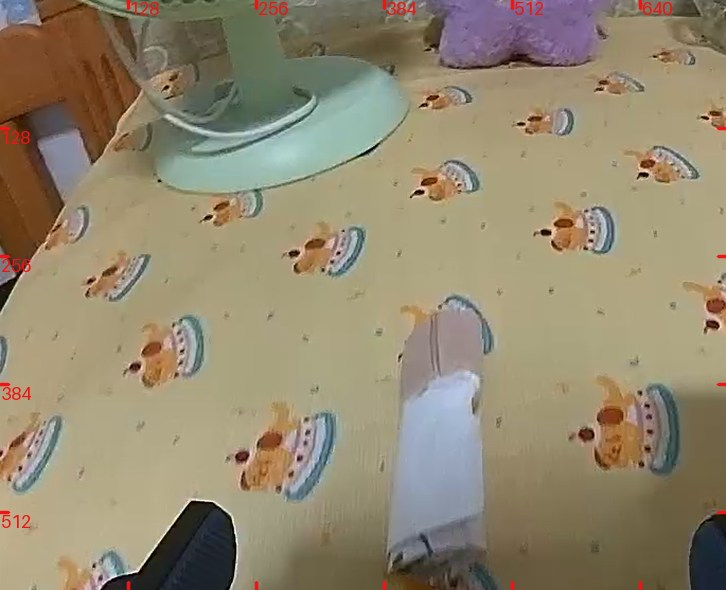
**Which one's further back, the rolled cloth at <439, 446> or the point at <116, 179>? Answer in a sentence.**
The point at <116, 179>, it's more distant.

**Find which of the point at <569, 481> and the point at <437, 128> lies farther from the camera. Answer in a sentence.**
The point at <437, 128>, it's more distant.

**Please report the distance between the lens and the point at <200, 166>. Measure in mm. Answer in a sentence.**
It's roughly 383 mm from the lens.

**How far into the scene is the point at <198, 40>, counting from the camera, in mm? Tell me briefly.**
Approximately 554 mm.

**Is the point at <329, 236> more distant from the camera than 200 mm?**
Yes.

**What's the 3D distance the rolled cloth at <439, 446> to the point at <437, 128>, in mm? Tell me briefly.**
Best guess: 256 mm.

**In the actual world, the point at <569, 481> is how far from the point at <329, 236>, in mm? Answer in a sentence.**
I get 173 mm.

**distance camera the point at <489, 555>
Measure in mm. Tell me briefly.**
Somewhere near 176 mm.

